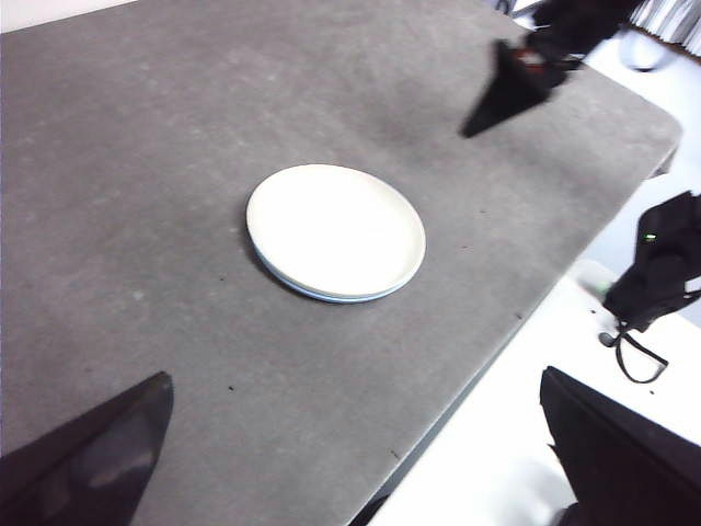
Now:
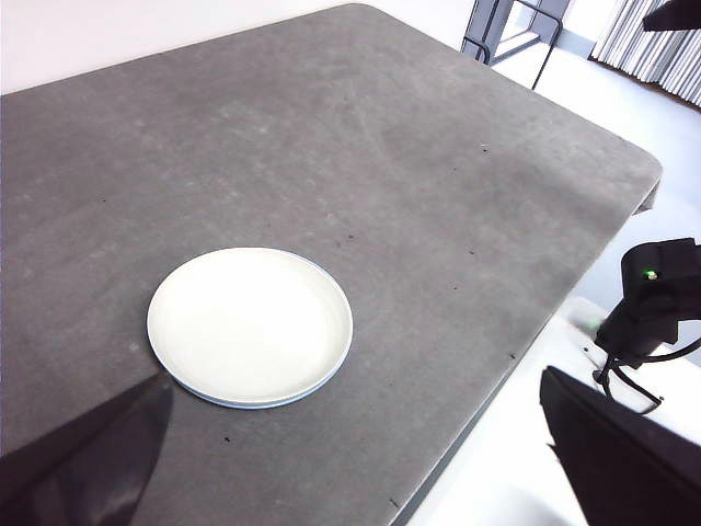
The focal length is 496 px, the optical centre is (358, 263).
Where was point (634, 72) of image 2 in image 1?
[658, 32]
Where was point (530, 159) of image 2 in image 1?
[548, 116]
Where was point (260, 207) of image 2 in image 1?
[267, 158]
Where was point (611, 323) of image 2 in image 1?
[620, 287]
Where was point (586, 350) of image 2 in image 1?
[594, 312]
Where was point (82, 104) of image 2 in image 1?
[86, 45]
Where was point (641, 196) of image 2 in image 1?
[659, 158]
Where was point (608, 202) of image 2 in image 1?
[625, 163]
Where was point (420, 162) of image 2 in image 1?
[433, 116]
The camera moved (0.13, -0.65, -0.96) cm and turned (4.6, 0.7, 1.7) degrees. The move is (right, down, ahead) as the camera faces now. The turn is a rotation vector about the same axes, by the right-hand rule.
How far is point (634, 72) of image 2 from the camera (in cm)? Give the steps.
Same point in image 1: (658, 32)
Lens distortion: small
Corrected for the turn = (658, 32) rotated by (-4.6, -0.7, -1.7) degrees = (634, 72)
Shift in x = 634 − 634 = 0 px, too small to triangulate
Estimated depth ≈ 297.1 cm
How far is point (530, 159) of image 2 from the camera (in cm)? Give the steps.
Same point in image 1: (548, 116)
Lens distortion: small
Corrected for the turn = (548, 116) rotated by (-4.6, -0.7, -1.7) degrees = (534, 154)
Shift in y = 154 − 159 = -5 px, too small to triangulate
Estimated depth ≈ 86.0 cm
